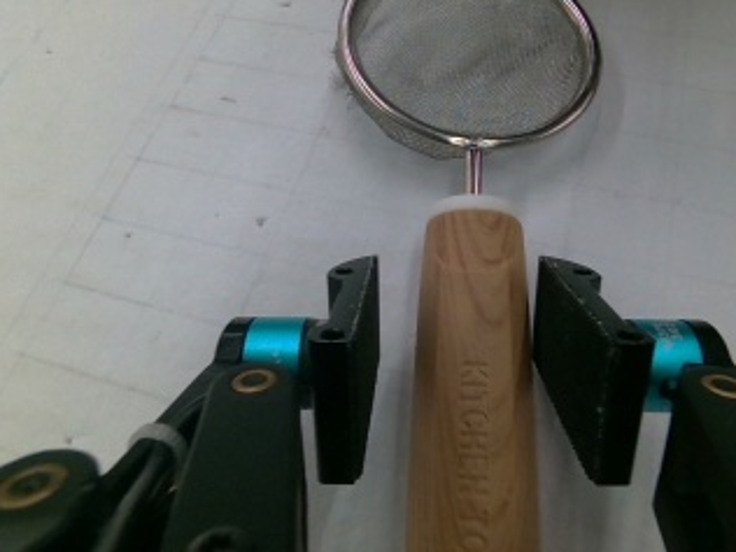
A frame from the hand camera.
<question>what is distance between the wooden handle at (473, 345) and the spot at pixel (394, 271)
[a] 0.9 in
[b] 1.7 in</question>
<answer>b</answer>
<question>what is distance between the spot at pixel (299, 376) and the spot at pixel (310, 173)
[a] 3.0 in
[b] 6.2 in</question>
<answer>a</answer>
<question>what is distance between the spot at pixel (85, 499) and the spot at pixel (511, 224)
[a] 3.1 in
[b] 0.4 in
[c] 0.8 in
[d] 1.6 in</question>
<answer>a</answer>
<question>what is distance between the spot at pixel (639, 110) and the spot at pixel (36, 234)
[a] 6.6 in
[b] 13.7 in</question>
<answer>a</answer>
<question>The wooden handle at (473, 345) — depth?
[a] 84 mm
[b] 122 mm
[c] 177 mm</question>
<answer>a</answer>
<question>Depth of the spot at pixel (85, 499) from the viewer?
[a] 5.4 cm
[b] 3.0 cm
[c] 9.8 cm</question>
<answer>a</answer>
